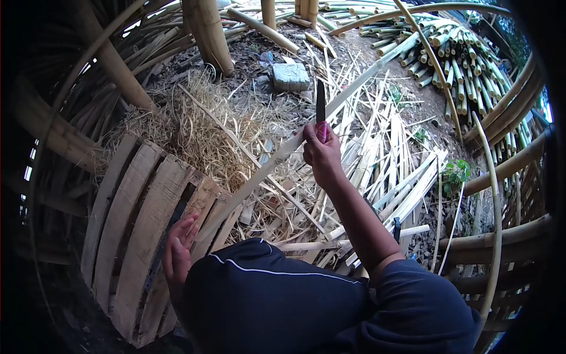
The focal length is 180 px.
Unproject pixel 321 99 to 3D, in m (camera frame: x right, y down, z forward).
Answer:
(0.085, -0.142, 0.342)

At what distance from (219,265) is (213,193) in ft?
0.842

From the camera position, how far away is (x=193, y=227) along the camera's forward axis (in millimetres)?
301

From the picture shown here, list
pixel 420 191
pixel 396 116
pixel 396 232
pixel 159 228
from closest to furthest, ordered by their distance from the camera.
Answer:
pixel 159 228 → pixel 396 232 → pixel 420 191 → pixel 396 116

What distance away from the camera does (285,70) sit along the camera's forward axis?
945 mm

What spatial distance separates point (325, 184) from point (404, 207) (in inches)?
21.01

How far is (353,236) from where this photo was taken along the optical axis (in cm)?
35.1

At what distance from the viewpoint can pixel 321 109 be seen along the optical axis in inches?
13.78

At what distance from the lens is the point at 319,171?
0.352m

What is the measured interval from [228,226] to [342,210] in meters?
0.399

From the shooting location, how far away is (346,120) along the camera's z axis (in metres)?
0.856

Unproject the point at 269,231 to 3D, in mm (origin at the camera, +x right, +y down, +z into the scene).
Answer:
(-39, 229, 647)

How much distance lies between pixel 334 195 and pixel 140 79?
1605 millimetres

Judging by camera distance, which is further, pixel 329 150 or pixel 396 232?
pixel 396 232

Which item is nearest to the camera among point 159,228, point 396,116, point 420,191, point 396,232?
point 159,228

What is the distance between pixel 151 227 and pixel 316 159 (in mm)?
375

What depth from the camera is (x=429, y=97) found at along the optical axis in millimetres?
1114

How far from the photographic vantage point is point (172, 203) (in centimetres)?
31.6

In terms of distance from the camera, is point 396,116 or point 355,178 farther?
point 396,116

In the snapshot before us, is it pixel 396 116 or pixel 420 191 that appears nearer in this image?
pixel 420 191

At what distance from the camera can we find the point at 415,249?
638 millimetres

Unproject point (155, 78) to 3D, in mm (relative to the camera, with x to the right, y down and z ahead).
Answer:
(-973, -712, 1038)

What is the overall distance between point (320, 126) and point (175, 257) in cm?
35.8
